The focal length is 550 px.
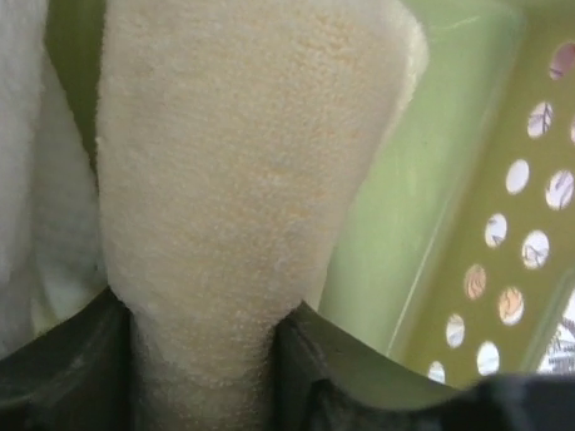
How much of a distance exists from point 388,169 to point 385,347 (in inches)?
2.23

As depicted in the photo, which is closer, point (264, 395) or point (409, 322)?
point (264, 395)

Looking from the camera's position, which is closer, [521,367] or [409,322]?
[521,367]

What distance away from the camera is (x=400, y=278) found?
16.9cm

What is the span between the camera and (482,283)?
15.8 cm

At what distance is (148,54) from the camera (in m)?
0.091

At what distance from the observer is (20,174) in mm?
84

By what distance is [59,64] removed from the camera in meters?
0.136

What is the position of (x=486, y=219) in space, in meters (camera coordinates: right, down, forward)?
(0.054, 0.001, 0.159)

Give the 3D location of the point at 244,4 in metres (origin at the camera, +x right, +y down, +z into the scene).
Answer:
(-0.007, -0.034, 0.088)

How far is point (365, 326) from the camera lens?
17.2cm

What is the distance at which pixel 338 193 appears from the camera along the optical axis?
0.107m

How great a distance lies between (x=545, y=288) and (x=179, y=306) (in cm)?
9.0

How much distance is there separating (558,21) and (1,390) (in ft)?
0.484

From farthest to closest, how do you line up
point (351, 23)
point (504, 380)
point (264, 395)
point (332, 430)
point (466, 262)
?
1. point (466, 262)
2. point (264, 395)
3. point (351, 23)
4. point (332, 430)
5. point (504, 380)

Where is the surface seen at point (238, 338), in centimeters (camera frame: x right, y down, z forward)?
(-1.0, 2.4, 10.5)

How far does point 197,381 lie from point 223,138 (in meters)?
0.048

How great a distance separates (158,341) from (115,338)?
0.010m

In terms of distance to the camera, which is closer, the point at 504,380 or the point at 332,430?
the point at 504,380

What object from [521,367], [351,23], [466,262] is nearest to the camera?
[351,23]

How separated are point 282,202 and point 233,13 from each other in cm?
3.4

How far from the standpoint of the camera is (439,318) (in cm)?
17.0

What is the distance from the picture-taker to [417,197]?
0.163 meters
